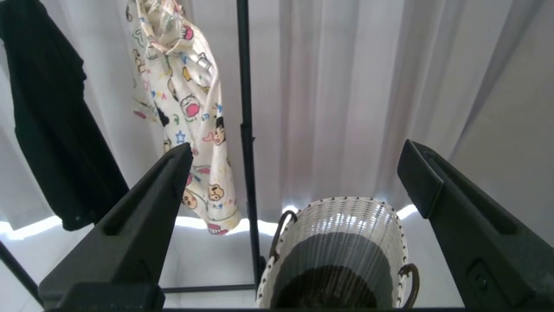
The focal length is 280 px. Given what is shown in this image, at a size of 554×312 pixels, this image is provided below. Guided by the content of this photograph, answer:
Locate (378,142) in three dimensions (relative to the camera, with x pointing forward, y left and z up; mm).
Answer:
(1215, -451, 64)

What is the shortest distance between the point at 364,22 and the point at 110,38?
86.1 cm

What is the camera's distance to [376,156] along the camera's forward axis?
1.261 m

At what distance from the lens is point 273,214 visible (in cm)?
134.5

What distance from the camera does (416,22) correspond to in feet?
3.075

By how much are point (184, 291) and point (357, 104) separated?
39.35 inches

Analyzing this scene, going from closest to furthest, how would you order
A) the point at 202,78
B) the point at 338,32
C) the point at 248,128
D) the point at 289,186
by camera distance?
the point at 202,78, the point at 248,128, the point at 338,32, the point at 289,186

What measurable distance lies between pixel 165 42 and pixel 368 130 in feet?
2.951

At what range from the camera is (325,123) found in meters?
1.137

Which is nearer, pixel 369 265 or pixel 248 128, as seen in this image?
pixel 248 128

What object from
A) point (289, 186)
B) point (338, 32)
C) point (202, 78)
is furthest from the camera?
point (289, 186)

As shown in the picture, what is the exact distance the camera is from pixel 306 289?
3.229ft

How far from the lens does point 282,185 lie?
4.255 feet

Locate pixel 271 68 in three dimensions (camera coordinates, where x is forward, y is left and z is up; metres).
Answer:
(0.987, 0.014, 0.313)

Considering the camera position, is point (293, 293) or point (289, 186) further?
point (289, 186)

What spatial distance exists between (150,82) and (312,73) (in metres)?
0.610

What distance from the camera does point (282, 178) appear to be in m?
1.262

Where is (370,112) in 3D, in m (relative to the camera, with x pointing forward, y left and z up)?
(1.121, -0.382, 0.181)

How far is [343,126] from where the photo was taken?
1.153 metres

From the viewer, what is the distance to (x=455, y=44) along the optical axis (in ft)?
3.194

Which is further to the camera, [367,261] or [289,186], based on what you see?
[289,186]

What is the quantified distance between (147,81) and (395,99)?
2.999ft

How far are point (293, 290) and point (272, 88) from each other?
71.6 centimetres
